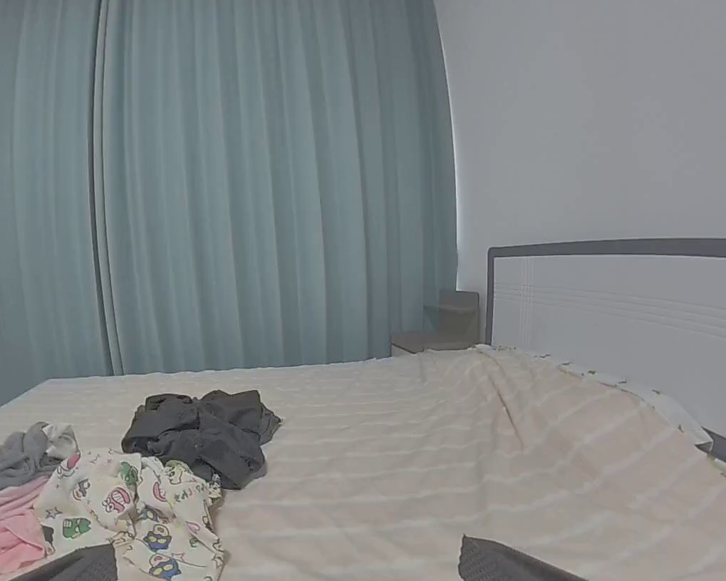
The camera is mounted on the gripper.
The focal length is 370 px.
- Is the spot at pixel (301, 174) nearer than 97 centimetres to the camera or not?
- No.
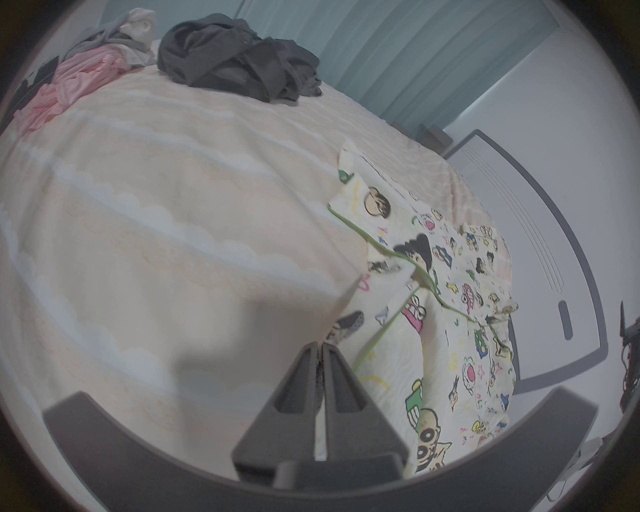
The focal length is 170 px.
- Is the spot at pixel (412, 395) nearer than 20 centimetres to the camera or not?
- Yes.
